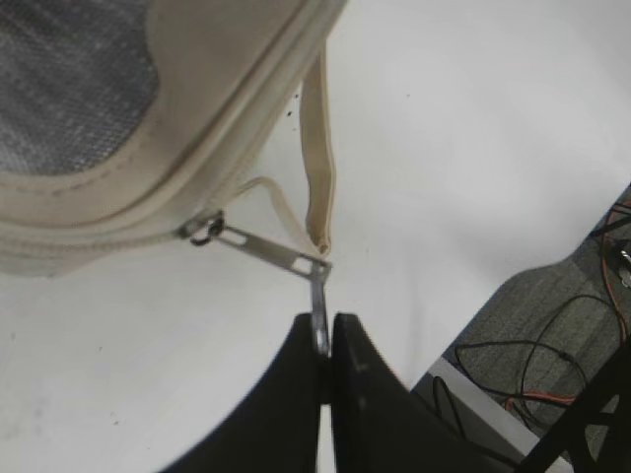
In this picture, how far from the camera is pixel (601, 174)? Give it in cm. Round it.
Approximately 35 cm.
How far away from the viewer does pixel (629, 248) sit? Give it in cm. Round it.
Pixel (629, 248) sits about 139 cm away.
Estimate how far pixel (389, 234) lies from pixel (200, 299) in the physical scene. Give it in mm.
The distance is about 117 mm.
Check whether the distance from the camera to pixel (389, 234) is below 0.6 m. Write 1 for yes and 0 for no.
1
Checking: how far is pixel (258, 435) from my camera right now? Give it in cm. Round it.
Roughly 7 cm from the viewpoint.
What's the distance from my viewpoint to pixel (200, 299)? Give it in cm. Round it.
Around 26 cm.
